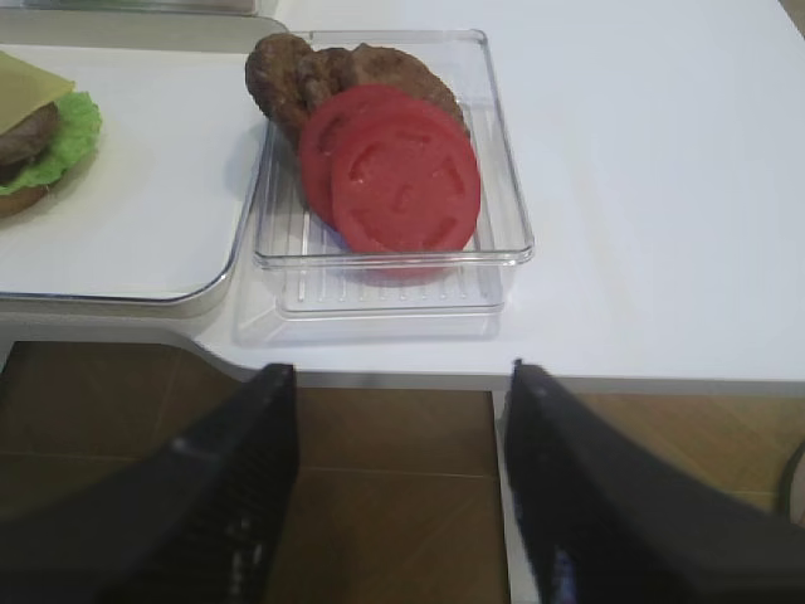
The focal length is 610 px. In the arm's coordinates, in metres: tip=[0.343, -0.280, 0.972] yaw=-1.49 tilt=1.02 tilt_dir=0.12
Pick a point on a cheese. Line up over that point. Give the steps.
Cheese: at (29, 87)
Going straight down, the gripper lands at: (423, 572)
Error right in the picture ~ -0.218 m
Error up in the picture ~ 0.245 m
Picture right, in the arm's axes = (cos(yaw), sin(yaw)) = (cos(-1.49), sin(-1.49)) = (0.081, -0.997)
Picture up, in the arm's axes = (-sin(yaw), cos(yaw)) = (0.997, 0.081)
Move = error right * picture right + error up * picture up = -0.218 * (0.081, -0.997) + 0.245 * (0.997, 0.081) = (0.227, 0.237) m
New position = tip + move = (0.343, -0.280) + (0.227, 0.237) = (0.570, -0.043) m
Distance to move = sqrt(0.227**2 + 0.237**2) = 0.328 m
Already lined up (within 0.02 m)? 0.328 >= 0.02, so no
